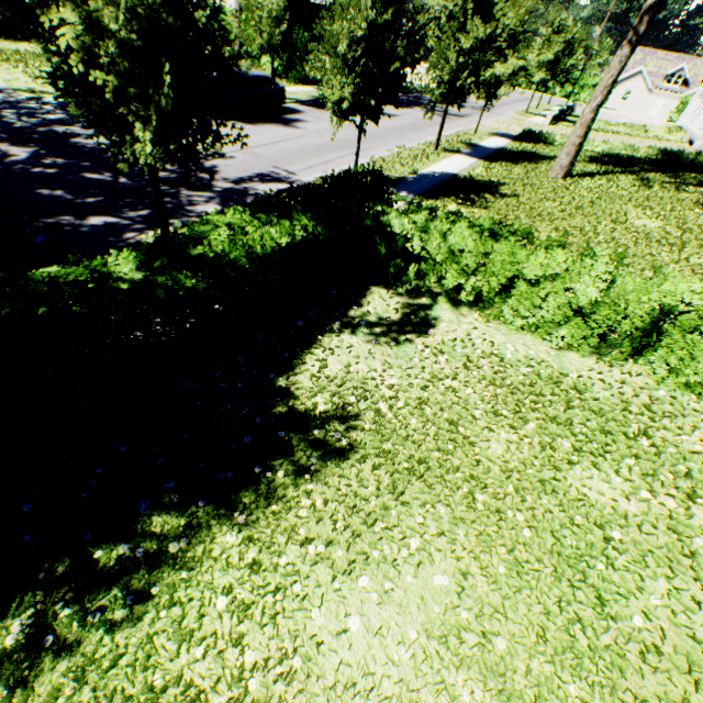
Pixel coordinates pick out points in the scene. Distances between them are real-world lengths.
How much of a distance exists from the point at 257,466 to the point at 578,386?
4.87 meters

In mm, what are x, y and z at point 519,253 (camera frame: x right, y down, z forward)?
(2777, -1630, 5828)

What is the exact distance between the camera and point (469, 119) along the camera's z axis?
89.4ft

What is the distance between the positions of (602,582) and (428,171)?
15.2 meters

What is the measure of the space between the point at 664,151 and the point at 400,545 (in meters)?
28.0

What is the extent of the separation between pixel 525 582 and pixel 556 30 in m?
42.4

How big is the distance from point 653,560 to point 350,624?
3155 millimetres

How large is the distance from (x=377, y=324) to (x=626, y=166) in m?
19.6

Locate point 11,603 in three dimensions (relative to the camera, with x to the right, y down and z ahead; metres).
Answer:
(-2.97, 2.20, 3.07)

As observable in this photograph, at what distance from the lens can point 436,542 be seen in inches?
142

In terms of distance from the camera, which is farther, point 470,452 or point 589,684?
point 470,452

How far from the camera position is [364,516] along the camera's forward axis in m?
3.66

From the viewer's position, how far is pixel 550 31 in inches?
1181

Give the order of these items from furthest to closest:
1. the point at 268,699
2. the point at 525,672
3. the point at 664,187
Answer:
the point at 664,187, the point at 525,672, the point at 268,699

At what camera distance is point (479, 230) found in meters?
6.52

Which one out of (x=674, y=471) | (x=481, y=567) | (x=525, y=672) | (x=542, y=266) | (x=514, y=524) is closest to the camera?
(x=525, y=672)

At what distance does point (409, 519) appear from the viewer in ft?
12.3

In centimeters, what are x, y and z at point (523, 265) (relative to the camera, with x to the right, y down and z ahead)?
(288, -144, 588)

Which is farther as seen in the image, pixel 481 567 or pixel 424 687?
pixel 481 567

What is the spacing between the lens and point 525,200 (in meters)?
13.1

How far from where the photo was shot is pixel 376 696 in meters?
2.70

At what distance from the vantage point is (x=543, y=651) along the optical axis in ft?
9.64

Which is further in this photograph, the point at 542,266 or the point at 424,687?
the point at 542,266
